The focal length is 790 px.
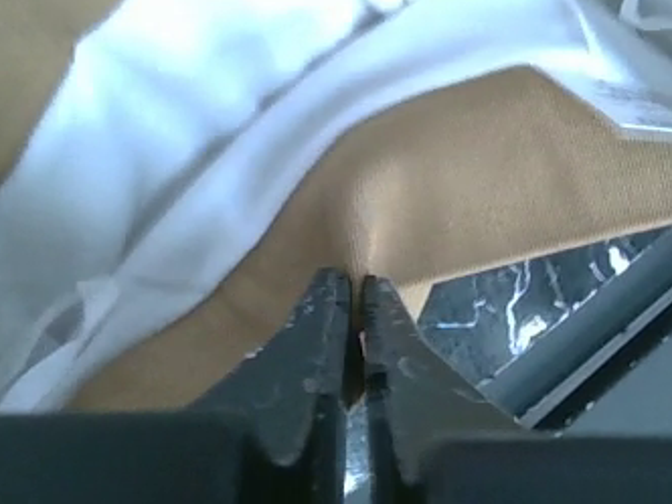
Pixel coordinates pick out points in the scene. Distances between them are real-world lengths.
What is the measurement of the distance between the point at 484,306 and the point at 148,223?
16.3 cm

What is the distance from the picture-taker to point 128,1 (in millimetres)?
149

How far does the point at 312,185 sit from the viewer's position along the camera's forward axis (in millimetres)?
162

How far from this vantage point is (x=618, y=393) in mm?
342

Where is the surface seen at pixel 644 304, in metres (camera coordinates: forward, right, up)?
(0.350, 0.138, -0.024)

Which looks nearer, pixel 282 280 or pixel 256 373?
pixel 256 373

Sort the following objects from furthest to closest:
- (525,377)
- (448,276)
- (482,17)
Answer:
(525,377), (482,17), (448,276)

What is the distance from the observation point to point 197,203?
0.171 metres

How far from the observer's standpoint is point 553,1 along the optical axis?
182 millimetres

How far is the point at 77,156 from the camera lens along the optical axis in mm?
159

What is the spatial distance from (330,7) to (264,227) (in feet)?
0.173

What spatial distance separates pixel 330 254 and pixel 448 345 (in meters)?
0.051

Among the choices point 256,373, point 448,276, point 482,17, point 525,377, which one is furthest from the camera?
point 525,377

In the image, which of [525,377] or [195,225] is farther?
[525,377]

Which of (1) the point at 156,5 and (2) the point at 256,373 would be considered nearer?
(2) the point at 256,373

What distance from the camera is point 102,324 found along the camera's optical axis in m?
0.167

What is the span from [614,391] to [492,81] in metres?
0.220

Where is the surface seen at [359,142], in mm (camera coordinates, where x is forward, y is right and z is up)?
(163, 5, 23)

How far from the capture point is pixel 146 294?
0.168 meters

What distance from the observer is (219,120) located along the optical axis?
0.172 metres

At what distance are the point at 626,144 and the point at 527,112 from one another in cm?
2.1

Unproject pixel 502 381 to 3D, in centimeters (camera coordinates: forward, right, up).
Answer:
(9.3, 2.0, -1.5)
